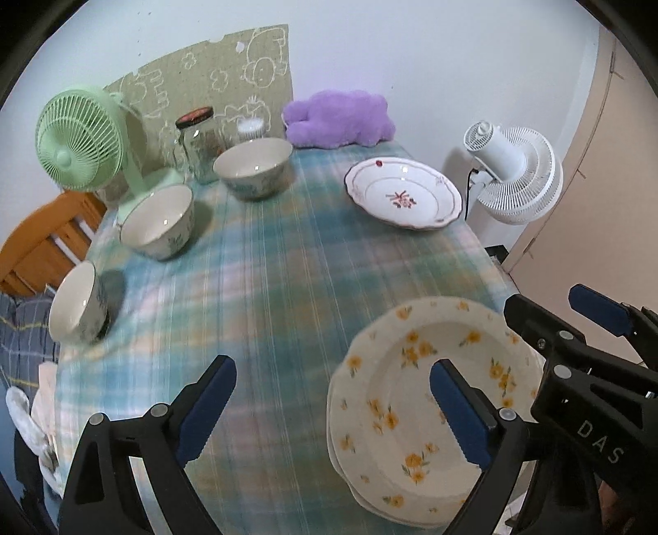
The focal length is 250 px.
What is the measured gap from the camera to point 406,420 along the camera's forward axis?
194 mm

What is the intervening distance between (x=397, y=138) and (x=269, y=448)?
0.679m

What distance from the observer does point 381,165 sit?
37.5cm

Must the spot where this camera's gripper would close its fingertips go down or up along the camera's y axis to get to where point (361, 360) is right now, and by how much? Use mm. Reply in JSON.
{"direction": "down", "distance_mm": 25}

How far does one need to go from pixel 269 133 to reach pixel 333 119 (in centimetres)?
16.1

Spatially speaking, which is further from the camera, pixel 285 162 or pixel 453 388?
pixel 285 162

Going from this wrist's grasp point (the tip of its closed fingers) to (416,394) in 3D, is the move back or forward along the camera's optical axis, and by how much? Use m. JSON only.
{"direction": "forward", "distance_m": 0.077}

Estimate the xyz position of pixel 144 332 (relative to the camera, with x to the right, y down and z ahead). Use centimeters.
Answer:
(-23.4, 5.8, 25.0)

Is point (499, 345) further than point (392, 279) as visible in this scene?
No

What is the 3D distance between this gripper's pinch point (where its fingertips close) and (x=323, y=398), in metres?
0.111

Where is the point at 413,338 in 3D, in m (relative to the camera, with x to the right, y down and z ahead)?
(0.072, 0.046, 0.214)

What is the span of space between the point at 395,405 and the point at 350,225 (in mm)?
231

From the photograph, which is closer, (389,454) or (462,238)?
(389,454)

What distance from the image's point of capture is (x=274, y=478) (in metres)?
0.175

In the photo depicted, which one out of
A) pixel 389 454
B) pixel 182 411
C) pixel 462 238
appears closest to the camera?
pixel 182 411

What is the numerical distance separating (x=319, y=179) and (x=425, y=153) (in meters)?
0.404

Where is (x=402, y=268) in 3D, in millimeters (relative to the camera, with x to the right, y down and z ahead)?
(85, -21, 293)

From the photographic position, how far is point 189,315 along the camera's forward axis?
26.4 centimetres

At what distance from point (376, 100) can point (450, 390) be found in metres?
0.534

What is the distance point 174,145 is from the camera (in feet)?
1.384

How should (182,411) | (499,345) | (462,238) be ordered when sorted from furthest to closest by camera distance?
(462,238)
(499,345)
(182,411)

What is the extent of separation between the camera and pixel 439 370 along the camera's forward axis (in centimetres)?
9.8

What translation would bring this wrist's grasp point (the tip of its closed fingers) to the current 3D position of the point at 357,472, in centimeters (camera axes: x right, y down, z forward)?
(1.9, 10.0, 1.6)

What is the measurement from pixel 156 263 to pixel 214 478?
298 millimetres

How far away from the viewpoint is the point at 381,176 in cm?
37.9

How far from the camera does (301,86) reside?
401 millimetres

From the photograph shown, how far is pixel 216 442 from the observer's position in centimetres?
19.1
